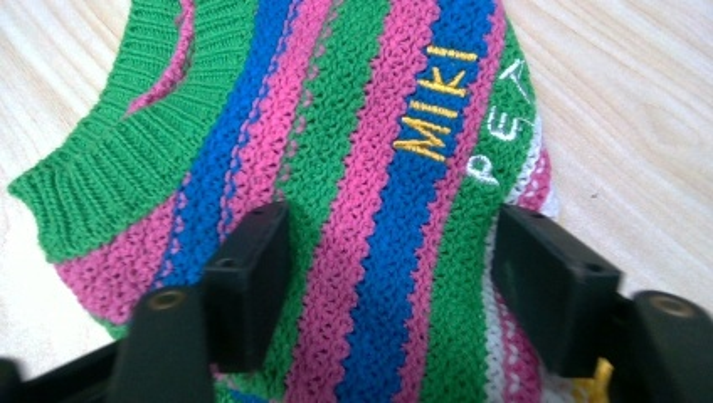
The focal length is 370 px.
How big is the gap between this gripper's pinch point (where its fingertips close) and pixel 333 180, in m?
0.030

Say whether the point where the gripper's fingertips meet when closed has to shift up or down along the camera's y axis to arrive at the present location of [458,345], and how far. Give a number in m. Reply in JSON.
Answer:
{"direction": "down", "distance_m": 0.026}

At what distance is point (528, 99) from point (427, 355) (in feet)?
0.218

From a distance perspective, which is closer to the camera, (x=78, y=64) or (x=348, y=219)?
(x=348, y=219)

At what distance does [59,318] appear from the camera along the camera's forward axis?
0.109 metres

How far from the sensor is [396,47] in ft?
0.295

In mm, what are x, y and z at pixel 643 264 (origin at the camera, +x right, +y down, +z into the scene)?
(87, 19, 110)

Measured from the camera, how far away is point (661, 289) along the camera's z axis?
0.355 ft

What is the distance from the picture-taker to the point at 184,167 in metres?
0.089

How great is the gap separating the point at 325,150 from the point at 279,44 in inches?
1.22

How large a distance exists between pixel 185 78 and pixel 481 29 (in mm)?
79

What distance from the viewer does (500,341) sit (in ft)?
0.273

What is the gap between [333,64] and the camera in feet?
0.297

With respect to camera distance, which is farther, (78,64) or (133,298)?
(78,64)

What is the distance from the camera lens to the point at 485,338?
83 millimetres

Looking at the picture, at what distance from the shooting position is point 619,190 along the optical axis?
0.114 m

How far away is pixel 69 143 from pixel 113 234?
0.031m

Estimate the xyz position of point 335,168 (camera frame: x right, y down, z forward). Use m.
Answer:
(-0.005, -0.008, 0.089)

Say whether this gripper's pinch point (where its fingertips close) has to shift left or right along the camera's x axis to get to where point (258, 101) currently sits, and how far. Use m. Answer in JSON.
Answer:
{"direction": "left", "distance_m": 0.033}

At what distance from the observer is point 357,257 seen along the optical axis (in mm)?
85

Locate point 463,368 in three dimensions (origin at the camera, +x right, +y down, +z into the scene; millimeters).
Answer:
(24, 37, 81)

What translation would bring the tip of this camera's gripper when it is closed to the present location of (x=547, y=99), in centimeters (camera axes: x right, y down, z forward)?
(5.4, -4.0, 0.7)

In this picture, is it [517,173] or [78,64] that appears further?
[78,64]

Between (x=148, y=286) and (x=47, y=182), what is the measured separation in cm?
3.7

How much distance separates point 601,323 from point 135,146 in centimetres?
10.9
